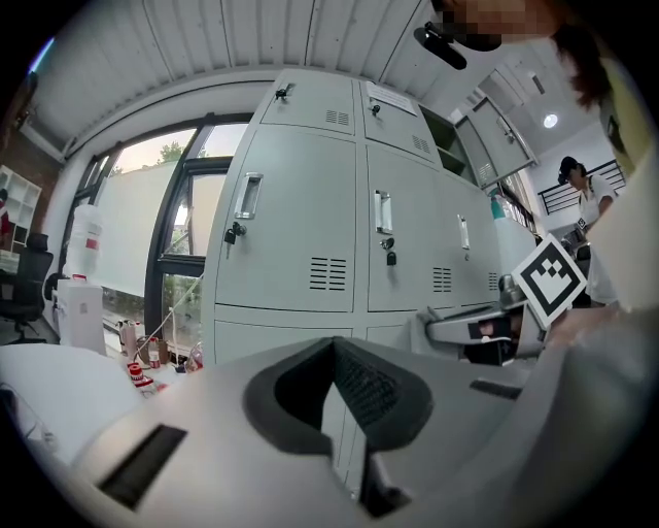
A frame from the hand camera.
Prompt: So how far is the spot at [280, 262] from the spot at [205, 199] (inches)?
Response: 53.1 in

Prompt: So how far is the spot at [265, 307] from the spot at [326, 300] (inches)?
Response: 4.5 in

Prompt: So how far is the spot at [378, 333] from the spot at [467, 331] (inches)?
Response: 7.1 in

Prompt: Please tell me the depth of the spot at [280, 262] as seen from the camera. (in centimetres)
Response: 27.7 cm.

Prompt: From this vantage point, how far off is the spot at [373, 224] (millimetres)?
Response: 324 mm.

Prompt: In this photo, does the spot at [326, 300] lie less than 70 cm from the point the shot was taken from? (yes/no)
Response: yes

